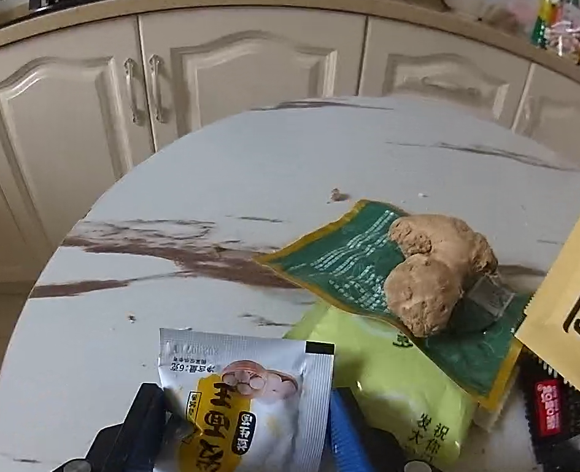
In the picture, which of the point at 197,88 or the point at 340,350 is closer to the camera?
the point at 340,350

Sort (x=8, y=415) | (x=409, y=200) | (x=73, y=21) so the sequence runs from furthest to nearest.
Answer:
(x=73, y=21), (x=409, y=200), (x=8, y=415)

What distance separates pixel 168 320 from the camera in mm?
149

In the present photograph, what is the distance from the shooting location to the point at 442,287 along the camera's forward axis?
122 mm

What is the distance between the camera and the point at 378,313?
13.4 cm

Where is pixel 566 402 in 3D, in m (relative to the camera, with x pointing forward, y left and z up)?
(0.119, -0.120, -0.062)

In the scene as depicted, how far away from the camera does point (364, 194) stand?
229 mm

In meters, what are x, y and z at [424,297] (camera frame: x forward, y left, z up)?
(0.122, -0.046, -0.019)

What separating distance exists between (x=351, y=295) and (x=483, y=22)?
1.160m

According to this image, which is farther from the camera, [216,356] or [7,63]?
[7,63]

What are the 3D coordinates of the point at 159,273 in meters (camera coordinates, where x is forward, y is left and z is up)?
(0.168, 0.060, -0.017)

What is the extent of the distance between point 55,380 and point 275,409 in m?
0.089

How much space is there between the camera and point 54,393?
11.7 cm

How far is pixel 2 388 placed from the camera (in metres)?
0.114

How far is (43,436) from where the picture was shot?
0.103 meters

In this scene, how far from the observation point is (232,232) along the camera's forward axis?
19.3 cm

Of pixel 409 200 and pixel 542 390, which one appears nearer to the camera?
pixel 542 390

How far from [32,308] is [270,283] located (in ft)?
0.370

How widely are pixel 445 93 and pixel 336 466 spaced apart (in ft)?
2.585

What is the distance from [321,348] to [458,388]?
50 mm

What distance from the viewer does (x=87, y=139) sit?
2.228 ft

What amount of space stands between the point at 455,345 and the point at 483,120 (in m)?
0.335

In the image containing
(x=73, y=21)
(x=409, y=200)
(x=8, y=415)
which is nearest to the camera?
(x=8, y=415)
